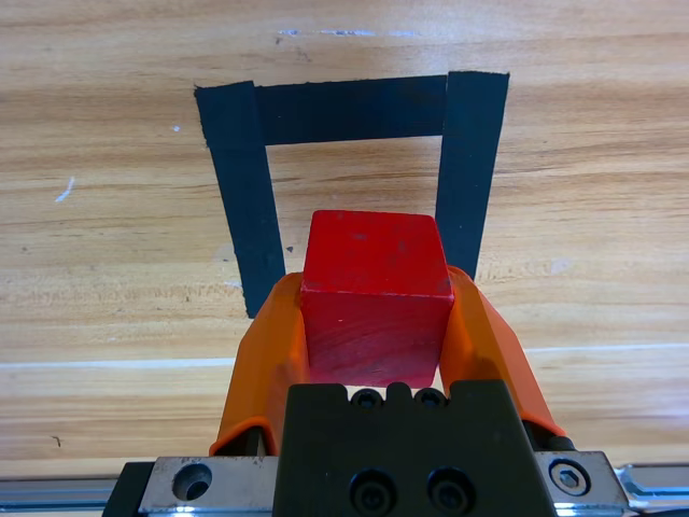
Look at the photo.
> Determine whether the black tape rectangle at pixel (377, 108) is narrower than 0.03 meters.
yes
> Depth to the black tape rectangle at pixel (377, 108), please.
0.142 meters
> What's the range from the camera to the small matte red cube?
0.115 meters
